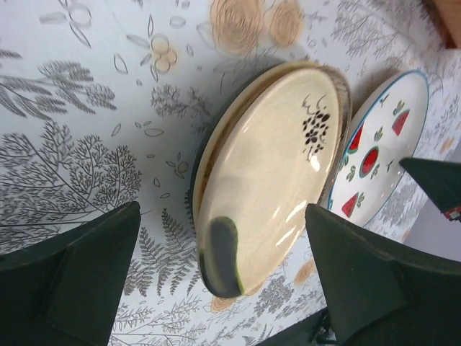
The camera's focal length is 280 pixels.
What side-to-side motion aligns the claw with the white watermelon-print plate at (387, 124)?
200 mm to the right
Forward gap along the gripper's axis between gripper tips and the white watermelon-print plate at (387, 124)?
187 mm
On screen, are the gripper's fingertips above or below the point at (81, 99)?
below
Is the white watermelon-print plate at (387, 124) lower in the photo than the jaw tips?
no
